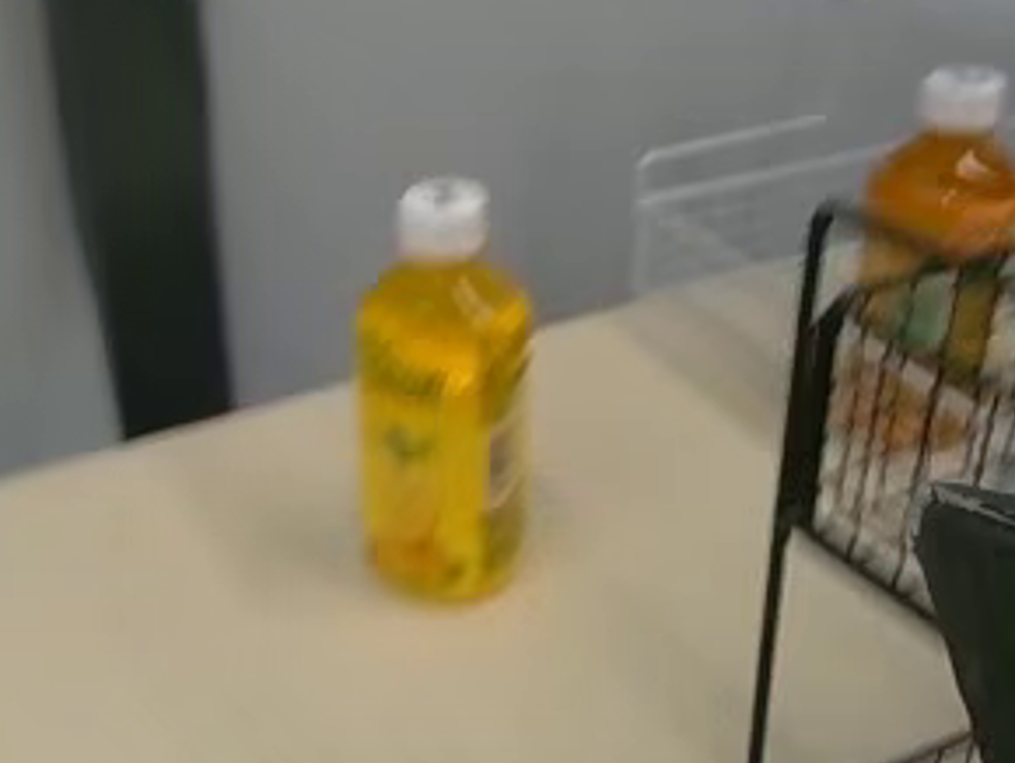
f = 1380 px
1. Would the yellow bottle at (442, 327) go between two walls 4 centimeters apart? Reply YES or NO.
NO
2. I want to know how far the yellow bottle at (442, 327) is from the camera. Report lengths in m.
0.468 meters
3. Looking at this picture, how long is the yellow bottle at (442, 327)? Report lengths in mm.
154 millimeters
